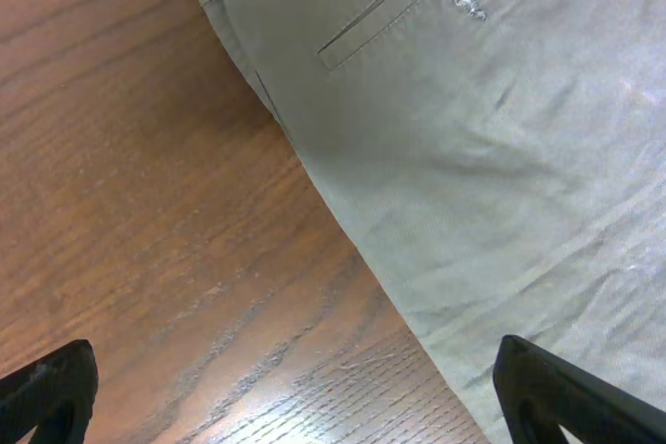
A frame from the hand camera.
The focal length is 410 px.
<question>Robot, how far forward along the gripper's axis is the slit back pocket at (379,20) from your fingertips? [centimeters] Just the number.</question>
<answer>13.9</answer>
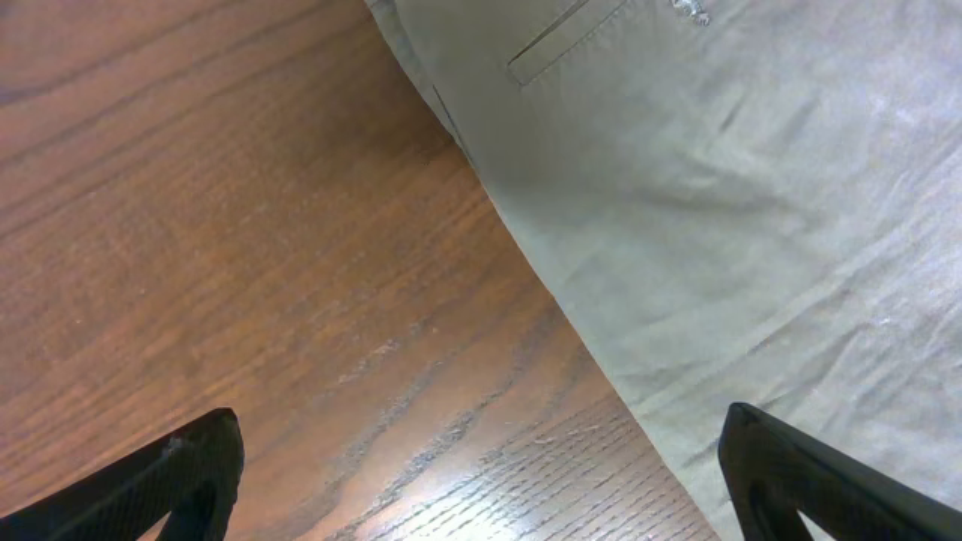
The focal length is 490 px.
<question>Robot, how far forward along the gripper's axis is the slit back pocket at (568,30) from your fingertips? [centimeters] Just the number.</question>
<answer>13.8</answer>
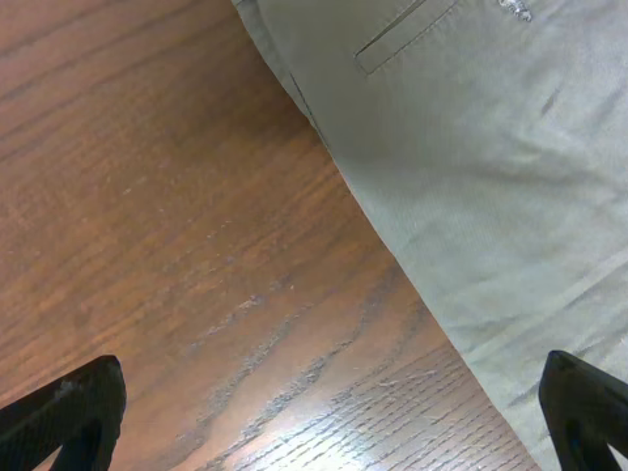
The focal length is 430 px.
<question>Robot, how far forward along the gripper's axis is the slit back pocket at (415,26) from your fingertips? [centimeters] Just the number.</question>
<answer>13.8</answer>
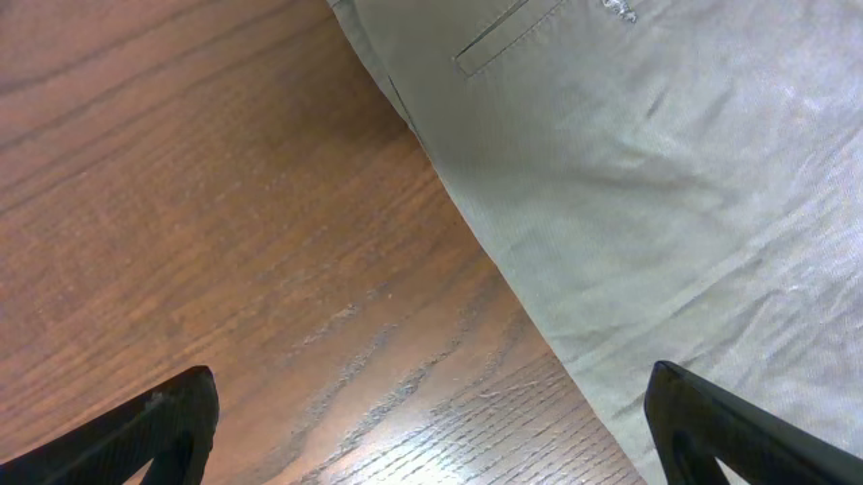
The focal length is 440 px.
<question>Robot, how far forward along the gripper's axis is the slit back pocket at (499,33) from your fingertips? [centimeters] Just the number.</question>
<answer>13.8</answer>
